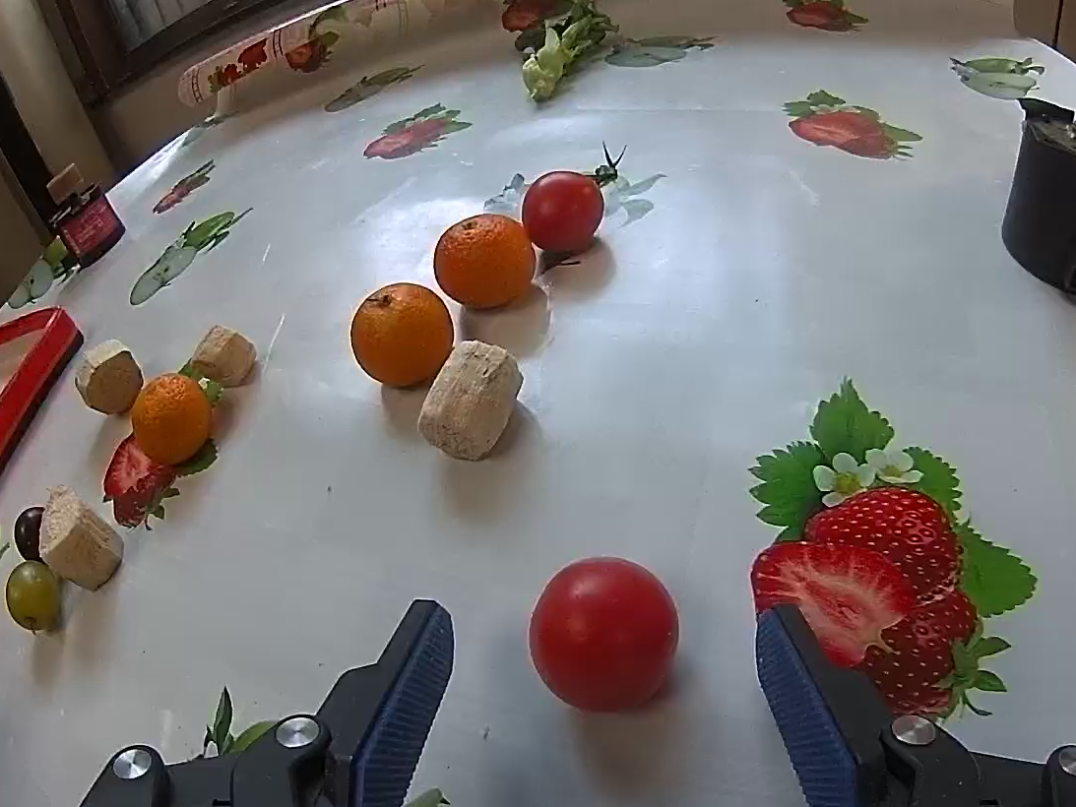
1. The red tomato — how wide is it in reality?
0.030 metres wide.
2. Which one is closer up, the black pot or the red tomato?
Looks like the red tomato.
